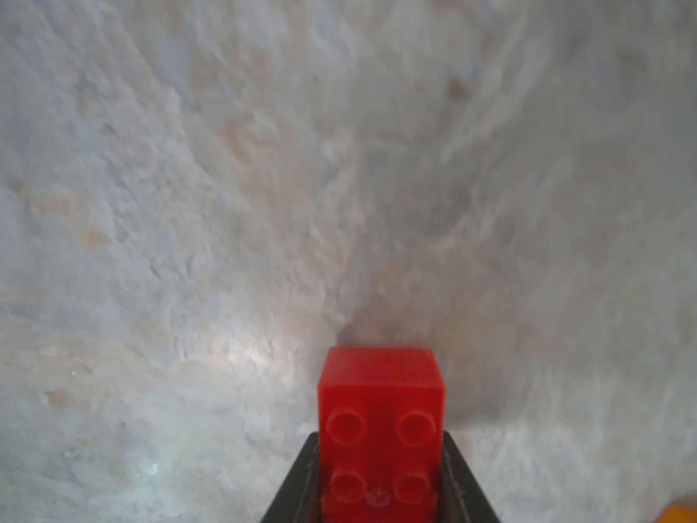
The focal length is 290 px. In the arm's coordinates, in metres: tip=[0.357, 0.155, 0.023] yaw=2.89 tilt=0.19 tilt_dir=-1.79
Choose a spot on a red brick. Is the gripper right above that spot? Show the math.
Red brick: pixel (380, 430)
Spot straight below the gripper: (377, 444)
Gap right in the picture ~ 0.001 m
Gap up in the picture ~ 0.021 m
Picture right, in the arm's axes = (cos(yaw), sin(yaw)) = (cos(2.89), sin(2.89)) = (-0.969, 0.249)
Picture up, in the arm's axes = (-sin(yaw), cos(yaw)) = (-0.249, -0.969)
Move = gap right * picture right + gap up * picture up = 0.001 * (-0.969, 0.249) + 0.021 * (-0.249, -0.969) = (-0.006, -0.020) m
New position = tip + move = (0.357, 0.155) + (-0.006, -0.020) = (0.351, 0.135) m
Length of the move = sqrt((-0.006)**2 + (-0.020)**2) = 0.021 m
Lined up (within 0.02 m)? 0.021 >= 0.02, so no
